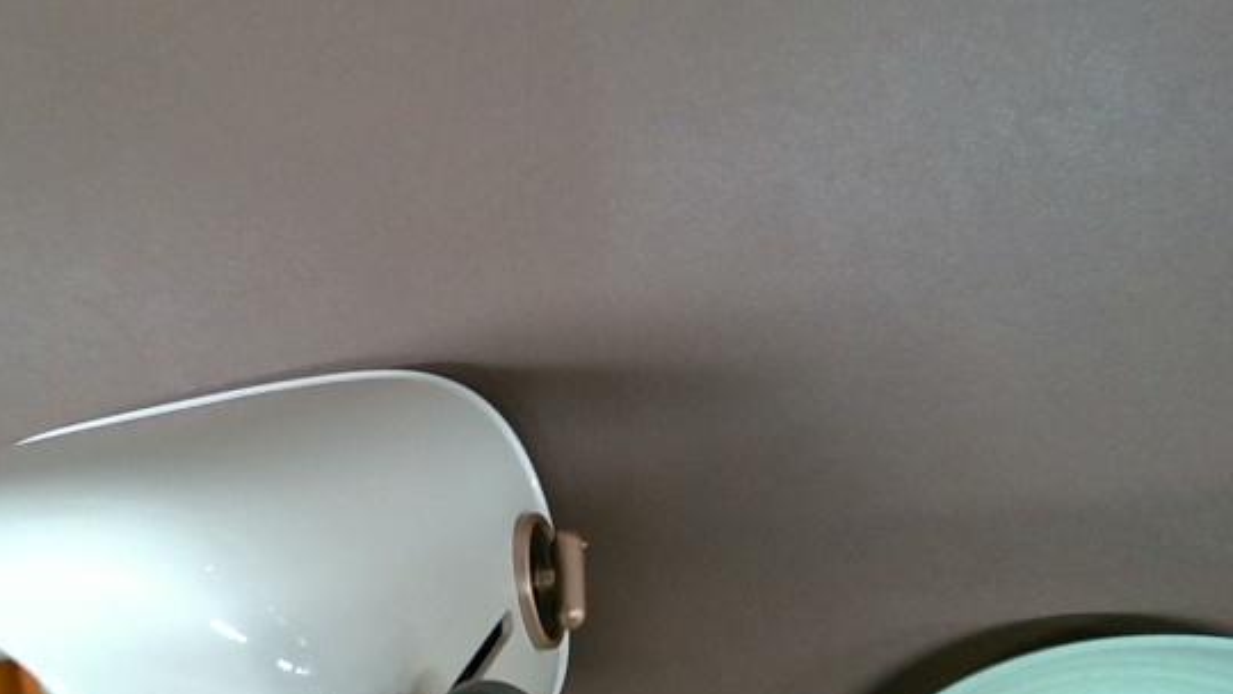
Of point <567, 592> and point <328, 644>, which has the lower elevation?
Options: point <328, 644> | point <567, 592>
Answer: point <567, 592>
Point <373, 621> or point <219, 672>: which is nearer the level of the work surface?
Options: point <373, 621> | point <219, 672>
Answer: point <373, 621>
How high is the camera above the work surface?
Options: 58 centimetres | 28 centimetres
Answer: 28 centimetres
